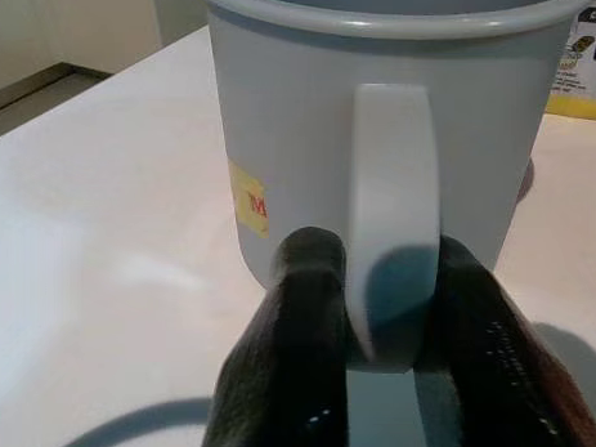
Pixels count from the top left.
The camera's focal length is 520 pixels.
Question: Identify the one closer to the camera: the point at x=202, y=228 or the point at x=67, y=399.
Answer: the point at x=67, y=399

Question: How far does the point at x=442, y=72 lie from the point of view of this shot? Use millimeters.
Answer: 93 millimeters

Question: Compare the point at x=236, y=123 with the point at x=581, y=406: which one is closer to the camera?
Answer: the point at x=581, y=406

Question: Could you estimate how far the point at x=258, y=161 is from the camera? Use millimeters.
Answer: 127 millimeters

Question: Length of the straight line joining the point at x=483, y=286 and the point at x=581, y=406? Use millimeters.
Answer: 19 millimeters

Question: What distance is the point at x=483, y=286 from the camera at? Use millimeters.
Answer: 71 millimeters

